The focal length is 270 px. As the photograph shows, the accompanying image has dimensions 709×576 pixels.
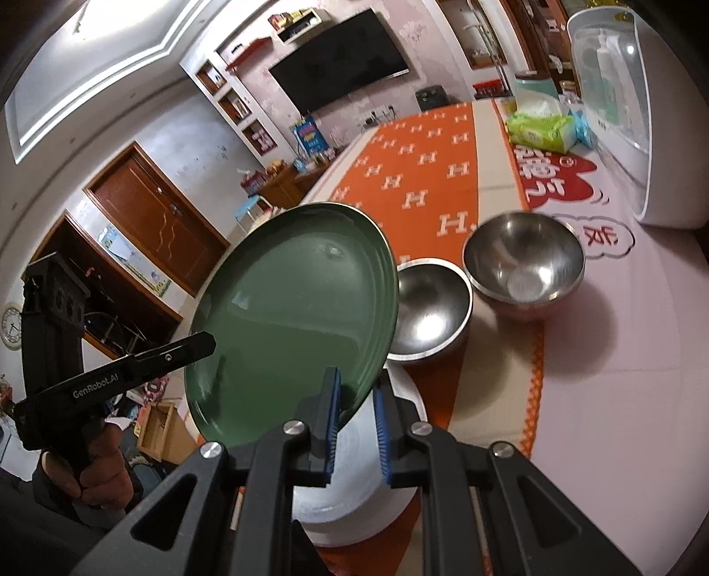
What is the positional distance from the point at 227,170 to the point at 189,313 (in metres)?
2.122

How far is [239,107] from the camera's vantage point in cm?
205.4

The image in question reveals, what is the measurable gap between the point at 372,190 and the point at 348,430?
0.486 m

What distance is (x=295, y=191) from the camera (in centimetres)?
244.1

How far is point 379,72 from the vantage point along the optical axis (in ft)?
4.970

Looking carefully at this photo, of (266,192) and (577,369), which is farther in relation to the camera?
(266,192)

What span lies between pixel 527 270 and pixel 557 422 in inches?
5.84

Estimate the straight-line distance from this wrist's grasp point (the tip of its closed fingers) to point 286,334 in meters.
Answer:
0.056

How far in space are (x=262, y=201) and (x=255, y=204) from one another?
0.123 metres

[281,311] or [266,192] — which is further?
[266,192]

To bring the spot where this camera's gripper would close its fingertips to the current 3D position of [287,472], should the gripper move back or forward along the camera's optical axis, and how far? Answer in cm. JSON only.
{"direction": "back", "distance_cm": 7.0}

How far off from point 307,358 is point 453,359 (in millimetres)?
165

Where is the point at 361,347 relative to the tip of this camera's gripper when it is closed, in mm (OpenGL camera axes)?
(2, 16, 0)

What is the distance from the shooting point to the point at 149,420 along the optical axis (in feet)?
4.185

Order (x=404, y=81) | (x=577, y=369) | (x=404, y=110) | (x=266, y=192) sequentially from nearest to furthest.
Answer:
(x=577, y=369)
(x=404, y=81)
(x=404, y=110)
(x=266, y=192)

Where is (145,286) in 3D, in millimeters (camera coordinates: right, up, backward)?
(-2445, 208, -2448)

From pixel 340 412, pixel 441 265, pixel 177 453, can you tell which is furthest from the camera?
pixel 177 453

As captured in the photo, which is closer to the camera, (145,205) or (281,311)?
(281,311)

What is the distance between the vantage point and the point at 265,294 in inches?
7.26

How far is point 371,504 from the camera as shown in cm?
18.1

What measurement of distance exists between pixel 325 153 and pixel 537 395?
8.314 ft

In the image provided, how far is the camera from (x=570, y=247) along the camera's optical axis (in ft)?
0.614

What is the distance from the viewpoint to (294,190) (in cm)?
242.3

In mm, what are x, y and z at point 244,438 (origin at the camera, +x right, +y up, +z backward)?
(-65, -78, -134)

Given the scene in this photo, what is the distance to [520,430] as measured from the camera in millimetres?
179

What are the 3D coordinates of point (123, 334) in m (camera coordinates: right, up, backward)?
(-3.322, -0.422, -2.790)

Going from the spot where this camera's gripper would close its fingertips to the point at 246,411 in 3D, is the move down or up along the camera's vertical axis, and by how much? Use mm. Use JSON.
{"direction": "down", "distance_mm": 28}
